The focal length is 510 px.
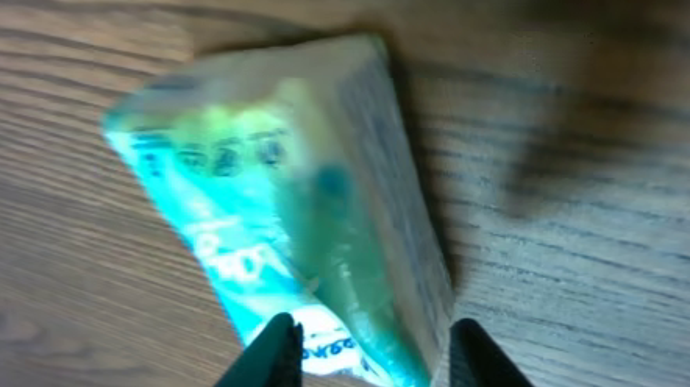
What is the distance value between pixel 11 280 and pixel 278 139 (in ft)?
0.701

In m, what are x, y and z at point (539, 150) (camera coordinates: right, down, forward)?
(0.037, -0.008, 0.094)

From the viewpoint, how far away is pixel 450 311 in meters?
0.123

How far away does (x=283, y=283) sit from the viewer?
0.320 ft

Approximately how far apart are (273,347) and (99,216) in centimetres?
11.9

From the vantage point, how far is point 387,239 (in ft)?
0.316

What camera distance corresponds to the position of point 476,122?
96 mm

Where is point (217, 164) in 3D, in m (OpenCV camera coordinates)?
(-0.021, -0.005, 0.088)

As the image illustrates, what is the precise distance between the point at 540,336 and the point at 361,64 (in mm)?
79

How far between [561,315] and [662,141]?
0.163 ft

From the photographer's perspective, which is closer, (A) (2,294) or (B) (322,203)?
(B) (322,203)

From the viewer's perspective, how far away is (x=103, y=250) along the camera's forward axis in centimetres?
18.8

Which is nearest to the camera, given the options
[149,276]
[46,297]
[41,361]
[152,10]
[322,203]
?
[322,203]

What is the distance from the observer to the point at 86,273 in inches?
8.08

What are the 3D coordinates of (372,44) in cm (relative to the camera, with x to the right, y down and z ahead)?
(0.5, -2.8, 9.5)

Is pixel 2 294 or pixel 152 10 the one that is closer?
pixel 152 10

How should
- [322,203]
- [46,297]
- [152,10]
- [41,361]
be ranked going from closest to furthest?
[322,203] < [152,10] < [46,297] < [41,361]

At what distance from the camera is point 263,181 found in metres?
0.086

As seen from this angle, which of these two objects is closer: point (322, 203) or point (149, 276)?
point (322, 203)

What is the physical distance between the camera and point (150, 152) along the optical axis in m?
0.092

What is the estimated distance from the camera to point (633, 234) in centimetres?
9.5

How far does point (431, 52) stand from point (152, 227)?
0.113m

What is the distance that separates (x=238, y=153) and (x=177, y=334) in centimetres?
13.8
